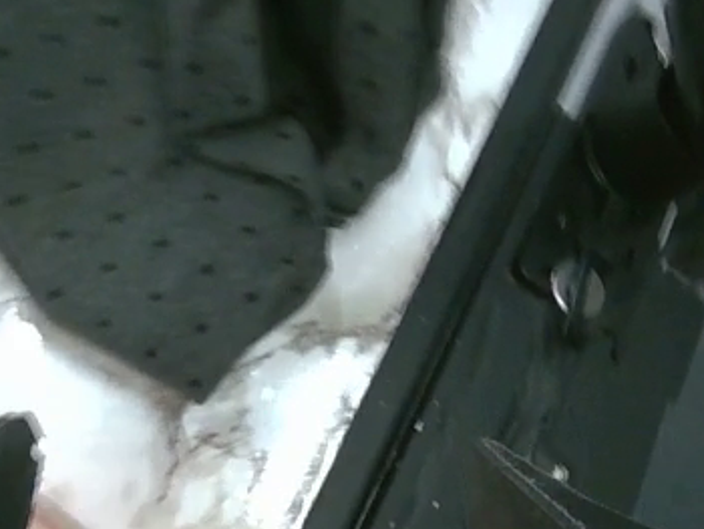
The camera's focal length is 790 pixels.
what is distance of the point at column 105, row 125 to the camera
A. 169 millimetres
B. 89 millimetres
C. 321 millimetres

C.

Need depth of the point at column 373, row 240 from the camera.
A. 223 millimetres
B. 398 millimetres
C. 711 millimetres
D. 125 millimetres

B.

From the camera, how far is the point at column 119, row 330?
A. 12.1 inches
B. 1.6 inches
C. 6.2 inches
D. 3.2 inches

A.

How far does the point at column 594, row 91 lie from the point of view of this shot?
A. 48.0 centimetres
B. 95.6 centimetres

A.

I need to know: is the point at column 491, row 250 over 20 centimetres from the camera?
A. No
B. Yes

B.

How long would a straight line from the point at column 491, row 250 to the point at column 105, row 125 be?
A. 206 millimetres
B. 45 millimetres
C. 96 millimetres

A.

